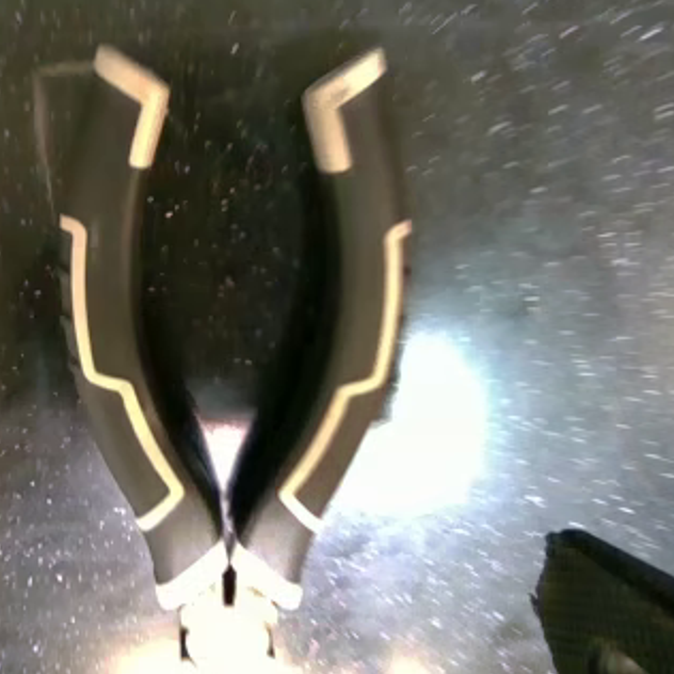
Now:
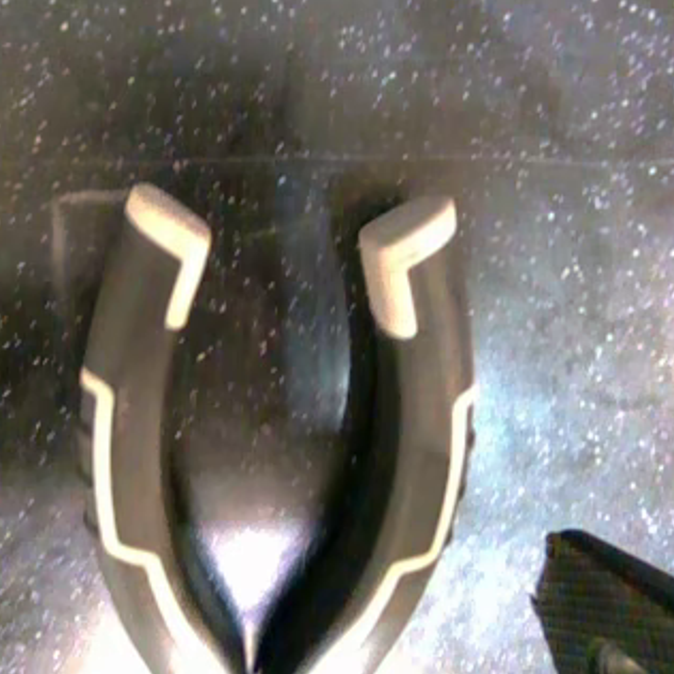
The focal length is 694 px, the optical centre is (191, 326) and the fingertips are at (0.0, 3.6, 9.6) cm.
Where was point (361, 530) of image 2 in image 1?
[314, 365]
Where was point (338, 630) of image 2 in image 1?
[295, 455]
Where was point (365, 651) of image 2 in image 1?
[321, 475]
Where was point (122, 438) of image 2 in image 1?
[95, 270]
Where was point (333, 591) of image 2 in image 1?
[291, 423]
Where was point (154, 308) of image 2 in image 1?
[120, 151]
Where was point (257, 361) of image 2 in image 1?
[218, 218]
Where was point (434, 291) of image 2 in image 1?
[366, 131]
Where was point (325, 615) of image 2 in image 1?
[285, 441]
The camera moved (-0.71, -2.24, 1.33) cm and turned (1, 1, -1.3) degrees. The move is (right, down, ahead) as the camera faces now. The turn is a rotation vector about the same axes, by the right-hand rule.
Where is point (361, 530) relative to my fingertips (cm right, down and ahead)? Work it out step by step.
Match in image 1: (314, 365)
Lens distortion: small
Without the rotation = (314, 365) rotated by (-1, -1, 1.3) degrees = (301, 380)
Shift in y = 380 − 530 = -150 px
Pixels from centre = 380 − 326 = 54 px
Depth = (focal length × move down − pixels from centre × move ahead) ÷ shift = (694 × (-2.24) − 54 × 1.33) ÷ (-150) = (-1554.56 − 71.82) ÷ (-150) = -1626.38 ÷ (-150) = 10.8 cm
Right of the camera = (x − centre x) × depth ÷ focal length = (361 − 191) × 10.8 ÷ 694 = 2.6 cm
Down from the camera = (y − centre y) × depth ÷ focal length = (530 − 326) × 10.8 ÷ 694 = 3.2 cm
From the fingertips = (right, down, depth) − fingertips = (2.6, 3.2, 10.8) − (0.0, 3.6, 9.6) = (2.6, -0.4, 1.2) cm
Would the fingertips close on that exact spot? maybe
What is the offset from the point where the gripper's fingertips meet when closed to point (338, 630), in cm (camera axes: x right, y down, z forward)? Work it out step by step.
Match in image 1: (295, 455)
Lens distortion: small
Without the rotation = (295, 455) rotated by (-1, -1, 1.3) degrees = (280, 469)
Shift in y = 469 − 630 = -161 px
Pixels from centre = 469 − 326 = 143 px
Depth = (focal length × move down − pixels from centre × move ahead) ÷ shift = (694 × (-2.24) − 143 × 1.33) ÷ (-161) = (-1554.56 − 190.19) ÷ (-161) = -1744.75 ÷ (-161) = 10.8 cm
Right of the camera = (x − centre x) × depth ÷ focal length = (338 − 191) × 10.8 ÷ 694 = 2.3 cm
Down from the camera = (y − centre y) × depth ÷ focal length = (630 − 326) × 10.8 ÷ 694 = 4.7 cm
From the fingertips = (right, down, depth) − fingertips = (2.3, 4.7, 10.8) − (0.0, 3.6, 9.6) = (2.3, 1.1, 1.2) cm
Would the fingertips close on that exact spot? maybe
